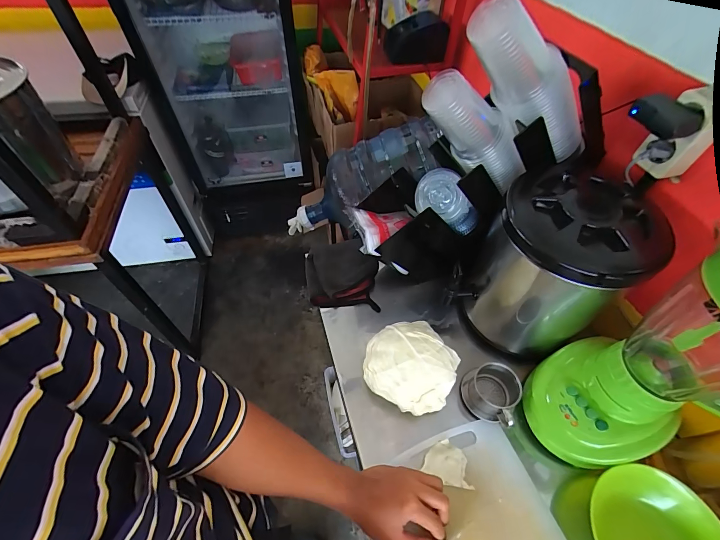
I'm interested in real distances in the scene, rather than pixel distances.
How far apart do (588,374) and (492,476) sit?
0.707 ft

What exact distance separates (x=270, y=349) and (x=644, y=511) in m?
1.241

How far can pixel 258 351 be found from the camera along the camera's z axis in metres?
1.418

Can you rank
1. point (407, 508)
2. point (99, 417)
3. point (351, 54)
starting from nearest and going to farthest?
point (99, 417) < point (407, 508) < point (351, 54)

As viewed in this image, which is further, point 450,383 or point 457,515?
point 450,383

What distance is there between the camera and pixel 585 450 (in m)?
0.489

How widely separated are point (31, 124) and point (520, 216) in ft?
3.532

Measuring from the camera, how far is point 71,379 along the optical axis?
0.228m

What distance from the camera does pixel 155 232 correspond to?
1.484 m

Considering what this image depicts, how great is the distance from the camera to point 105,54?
1.038m

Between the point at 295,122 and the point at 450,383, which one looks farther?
the point at 295,122

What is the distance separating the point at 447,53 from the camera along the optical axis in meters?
0.931

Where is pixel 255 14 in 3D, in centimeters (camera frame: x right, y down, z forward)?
(-36.7, -90.0, 117.3)

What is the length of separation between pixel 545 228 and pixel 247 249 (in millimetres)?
1511

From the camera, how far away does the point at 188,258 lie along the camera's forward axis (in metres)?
1.643

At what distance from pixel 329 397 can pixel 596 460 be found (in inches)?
32.47

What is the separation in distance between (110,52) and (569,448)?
1.542 meters

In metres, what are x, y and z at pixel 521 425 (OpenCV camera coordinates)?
(0.274, 0.264, 0.566)

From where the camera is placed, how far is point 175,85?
1.371 m

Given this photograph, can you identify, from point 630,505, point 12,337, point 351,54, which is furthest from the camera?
point 351,54

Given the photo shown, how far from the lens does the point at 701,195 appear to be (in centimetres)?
47.7

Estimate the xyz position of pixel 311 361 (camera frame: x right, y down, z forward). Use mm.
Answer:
(-202, 384, 1395)
